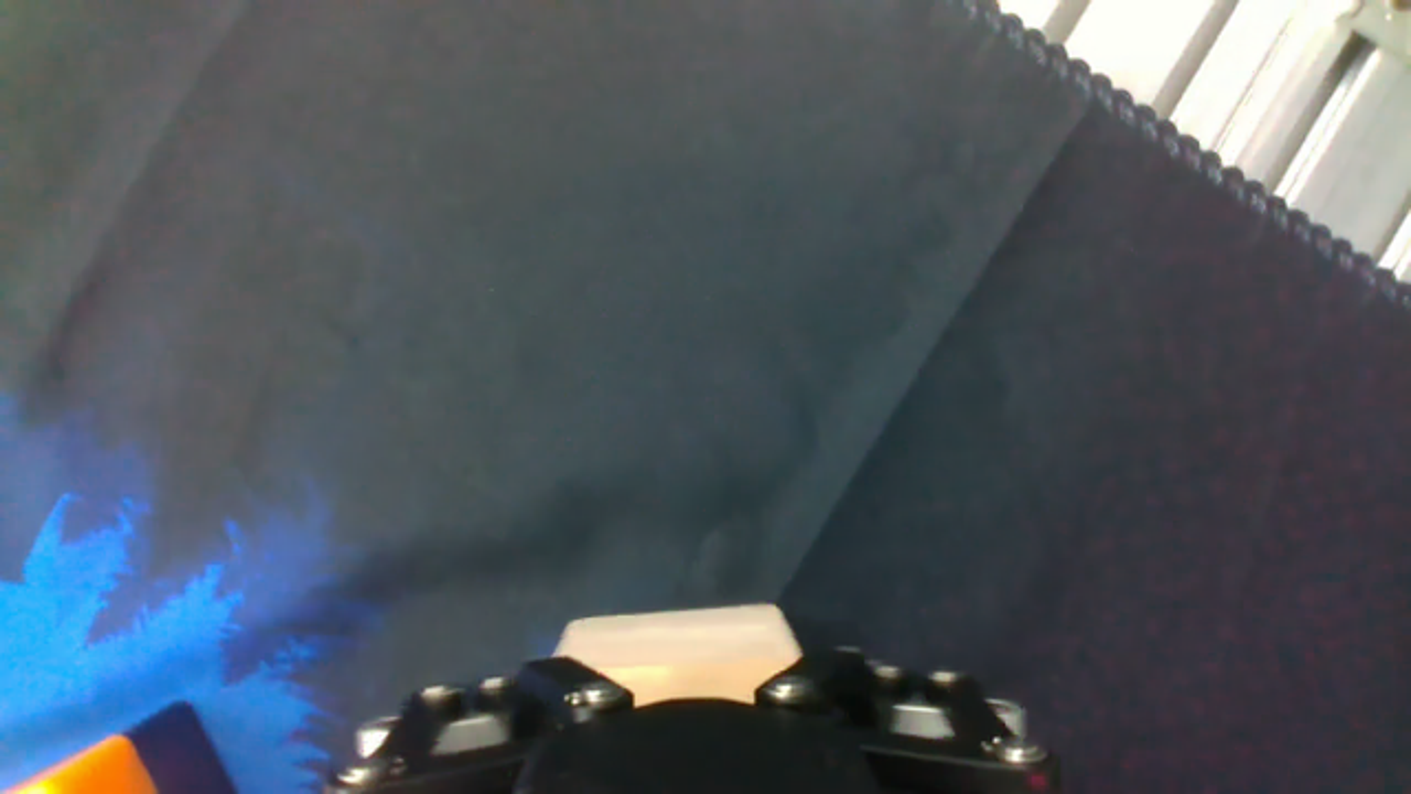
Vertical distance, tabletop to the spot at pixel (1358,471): 0.0 centimeters
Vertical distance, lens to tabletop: 29.2 centimeters
